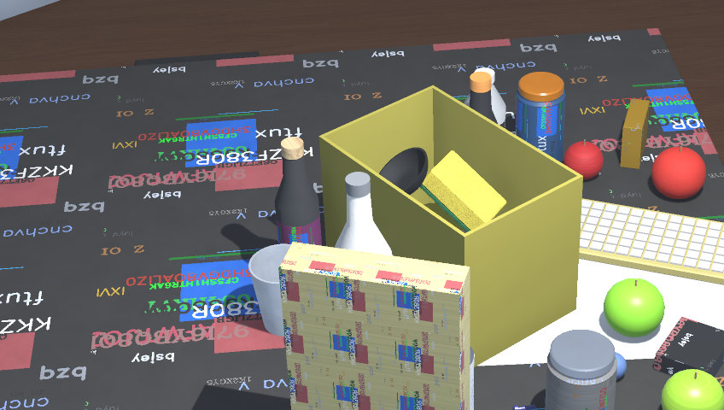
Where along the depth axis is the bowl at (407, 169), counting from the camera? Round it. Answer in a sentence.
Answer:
The distance from the camera to the bowl at (407, 169) is 2.1 metres.
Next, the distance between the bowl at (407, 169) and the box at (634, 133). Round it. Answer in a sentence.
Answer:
The straight-line distance between the bowl at (407, 169) and the box at (634, 133) is 0.4 metres.
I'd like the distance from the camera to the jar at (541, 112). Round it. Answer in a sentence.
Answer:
The depth of the jar at (541, 112) is 2.3 metres.
